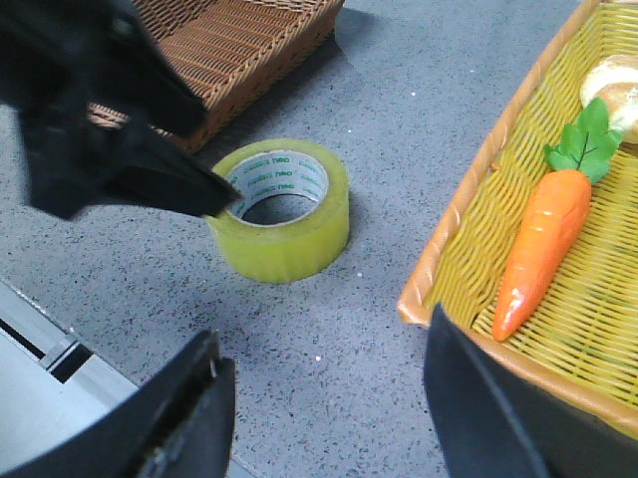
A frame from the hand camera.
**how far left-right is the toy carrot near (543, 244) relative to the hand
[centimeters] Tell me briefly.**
It comes to 14.5 centimeters right.

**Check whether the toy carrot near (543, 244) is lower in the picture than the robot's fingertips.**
No.

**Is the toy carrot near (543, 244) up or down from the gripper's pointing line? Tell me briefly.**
It's down.

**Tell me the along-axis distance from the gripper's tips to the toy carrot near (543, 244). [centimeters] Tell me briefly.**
The toy carrot near (543, 244) is 20.2 centimeters ahead.

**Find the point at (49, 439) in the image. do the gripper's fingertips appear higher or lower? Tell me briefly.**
The gripper's fingertips are higher in the image.

